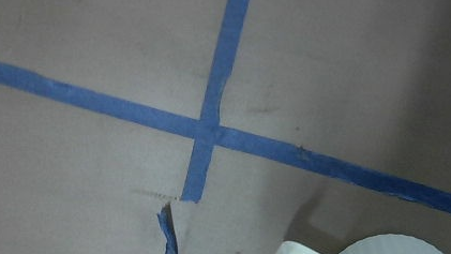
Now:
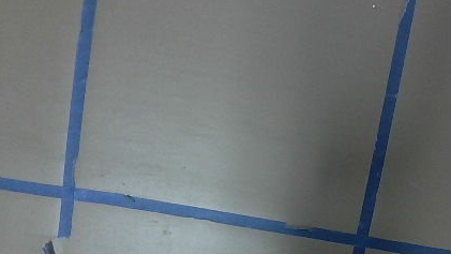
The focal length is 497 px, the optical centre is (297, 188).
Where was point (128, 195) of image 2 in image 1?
[301, 148]
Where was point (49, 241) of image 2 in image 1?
[167, 204]
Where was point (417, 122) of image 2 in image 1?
out of view
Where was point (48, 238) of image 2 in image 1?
[166, 199]
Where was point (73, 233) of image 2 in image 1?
[205, 195]
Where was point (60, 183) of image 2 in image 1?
[196, 115]
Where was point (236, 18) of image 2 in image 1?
out of view
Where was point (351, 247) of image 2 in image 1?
out of view
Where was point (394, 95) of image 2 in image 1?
out of view
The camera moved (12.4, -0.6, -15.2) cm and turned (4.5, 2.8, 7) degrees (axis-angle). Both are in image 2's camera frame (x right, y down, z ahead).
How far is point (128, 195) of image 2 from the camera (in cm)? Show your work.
Same point in image 1: (301, 148)
Lens distortion: small
Corrected for the turn = (301, 148) rotated by (-4.5, -2.8, -7) degrees = (274, 188)
Shift in x = 274 - 128 = 146 px
Pixels from centre = 274 - 297 = -23 px
Depth = (focal length * move right - pixels from centre * move ahead) / shift = (497 * 12.4 - (-23) * (-15.2)) / 146 = (6162.8 - 349.6) / 146 = 5813.2 / 146 = 39.8 cm
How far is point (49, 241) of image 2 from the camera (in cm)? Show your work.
Same point in image 1: (167, 204)
Lens distortion: small
Corrected for the turn = (167, 204) rotated by (-4.5, -2.8, -7) degrees = (145, 261)
Shift in x = 145 - 49 = 96 px
Pixels from centre = 145 - 297 = -152 px
Depth = (focal length * move right - pixels from centre * move ahead) / shift = (497 * 12.4 - (-152) * (-15.2)) / 96 = (6162.8 - 2310.4) / 96 = 3852.4 / 96 = 40.1 cm
